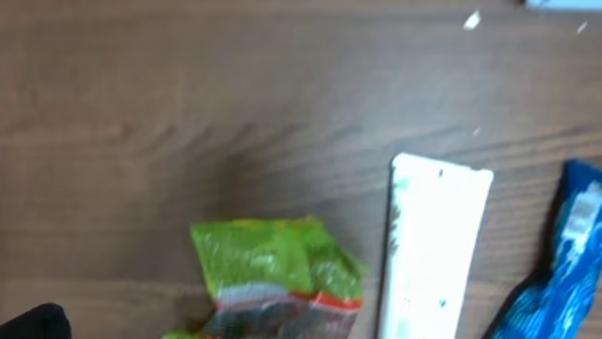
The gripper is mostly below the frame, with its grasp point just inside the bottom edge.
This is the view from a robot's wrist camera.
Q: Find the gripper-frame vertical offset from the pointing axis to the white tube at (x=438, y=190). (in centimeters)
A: down by 12.6
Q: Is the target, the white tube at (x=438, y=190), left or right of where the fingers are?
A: right
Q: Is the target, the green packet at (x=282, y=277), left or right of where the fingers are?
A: left
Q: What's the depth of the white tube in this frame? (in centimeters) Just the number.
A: 39.3
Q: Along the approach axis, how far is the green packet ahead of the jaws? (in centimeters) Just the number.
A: 21.1
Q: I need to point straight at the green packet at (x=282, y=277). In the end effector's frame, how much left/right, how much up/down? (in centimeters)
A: left by 3.6, down by 16.1
